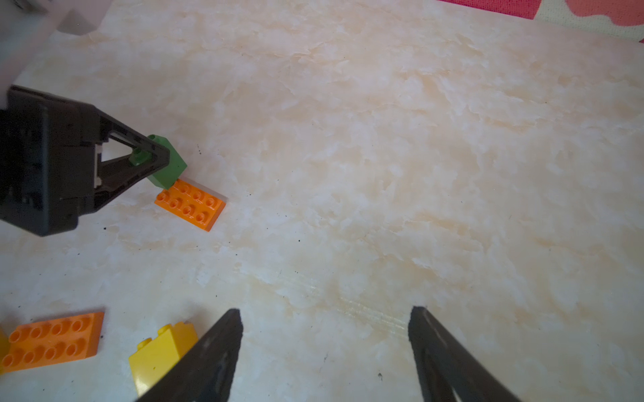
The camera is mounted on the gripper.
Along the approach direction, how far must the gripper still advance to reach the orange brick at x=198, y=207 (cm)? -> 13.6 centimetres
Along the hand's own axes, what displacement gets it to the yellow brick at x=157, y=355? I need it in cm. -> 12.1 centimetres to the left, 8.3 centimetres down and 3.4 centimetres forward
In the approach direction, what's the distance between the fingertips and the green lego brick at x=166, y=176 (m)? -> 0.141 metres
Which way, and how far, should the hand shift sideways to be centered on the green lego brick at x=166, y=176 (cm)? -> 15.6 centimetres to the left
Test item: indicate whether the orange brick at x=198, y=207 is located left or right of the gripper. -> left
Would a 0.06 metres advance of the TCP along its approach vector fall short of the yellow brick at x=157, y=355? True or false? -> false
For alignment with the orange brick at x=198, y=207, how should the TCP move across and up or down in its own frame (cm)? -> 12.9 centimetres to the left and 2.6 centimetres down
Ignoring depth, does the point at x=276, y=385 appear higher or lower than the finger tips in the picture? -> lower
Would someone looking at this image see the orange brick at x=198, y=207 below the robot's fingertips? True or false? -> false
